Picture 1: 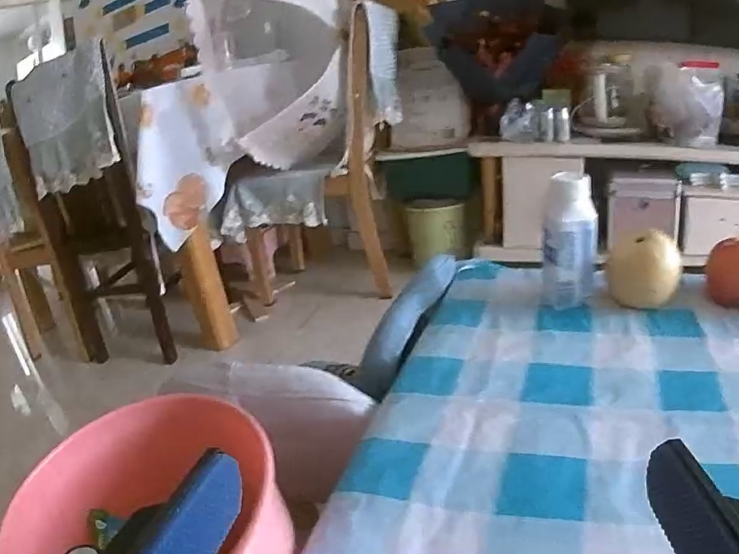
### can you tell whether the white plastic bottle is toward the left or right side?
right

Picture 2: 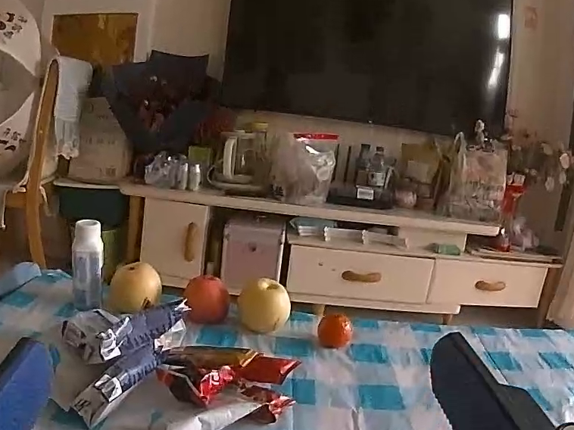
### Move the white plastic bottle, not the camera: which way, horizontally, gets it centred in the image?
right

